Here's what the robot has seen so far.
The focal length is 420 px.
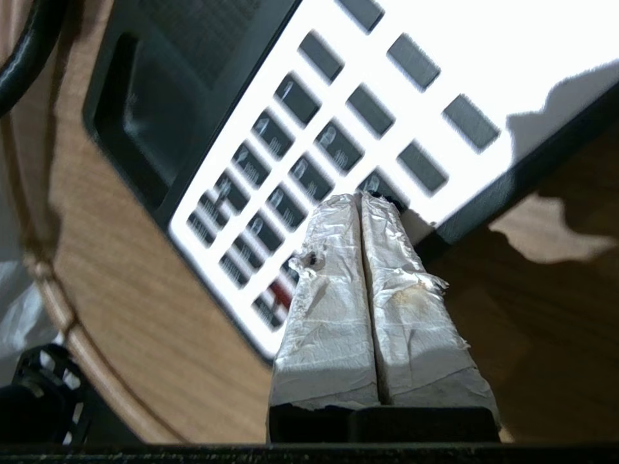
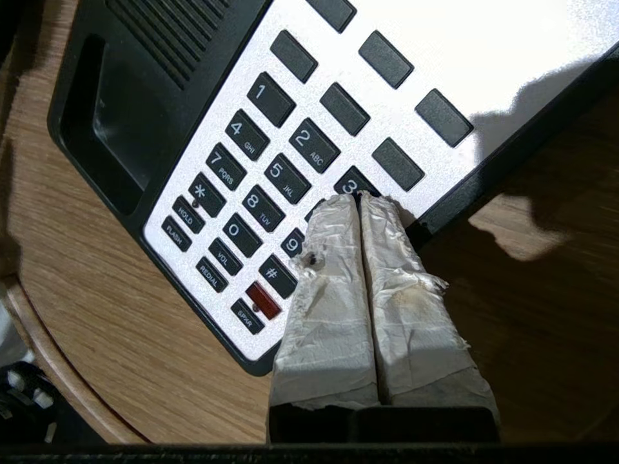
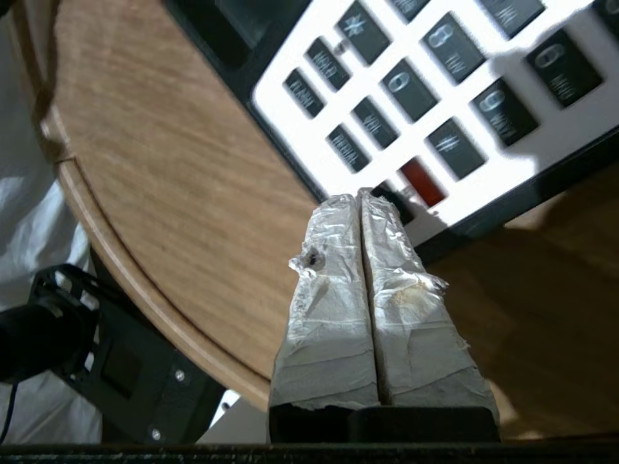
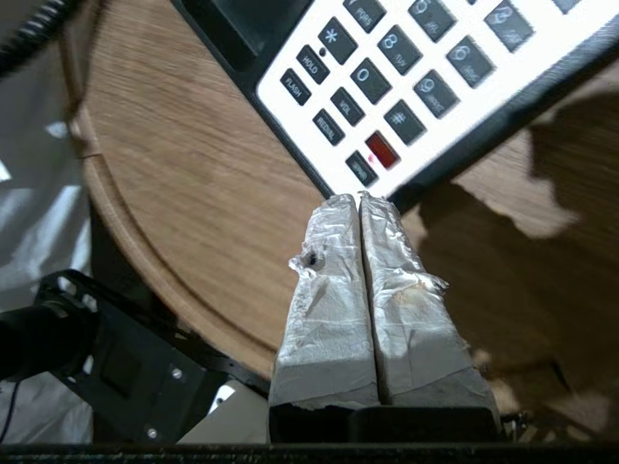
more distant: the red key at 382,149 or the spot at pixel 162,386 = The spot at pixel 162,386
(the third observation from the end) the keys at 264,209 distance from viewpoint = 13 centimeters
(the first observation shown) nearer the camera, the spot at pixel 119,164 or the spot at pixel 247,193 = The spot at pixel 247,193
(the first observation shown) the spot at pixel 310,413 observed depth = 7 centimeters
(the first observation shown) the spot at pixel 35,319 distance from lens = 66 centimeters
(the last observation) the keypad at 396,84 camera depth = 14 centimeters
